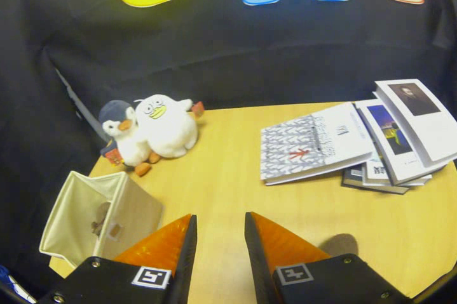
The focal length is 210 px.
Give the 3D distance separating the cream fabric storage box near <70, 242> and the plush penguin near <166, 122>. Tell me briefly.
=> Just about 17.1in.
Checking: how far is the plush penguin near <166, 122> from my camera right now? Tell me briefly.
=> Its depth is about 20.9in.
Is the plush penguin near <166, 122> more than 3in in width? Yes or no?
=> Yes
How far into the scene is the cream fabric storage box, counting from the camera? Tell me briefly.
=> 12.7in from the camera.
